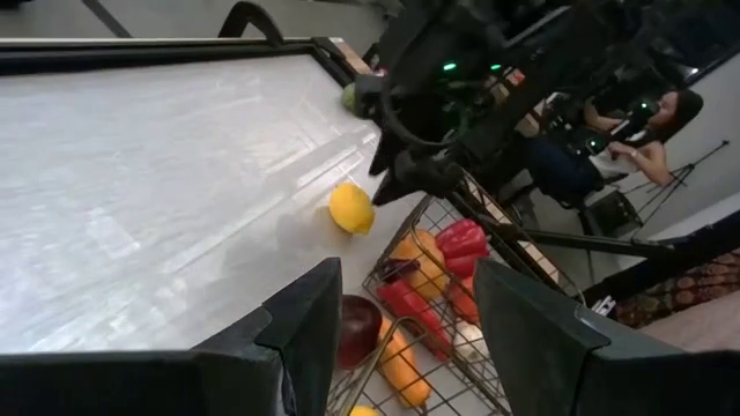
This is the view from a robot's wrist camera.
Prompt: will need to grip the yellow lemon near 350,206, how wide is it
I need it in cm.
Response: 6.5 centimetres

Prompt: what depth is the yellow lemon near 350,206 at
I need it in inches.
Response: 18.6 inches

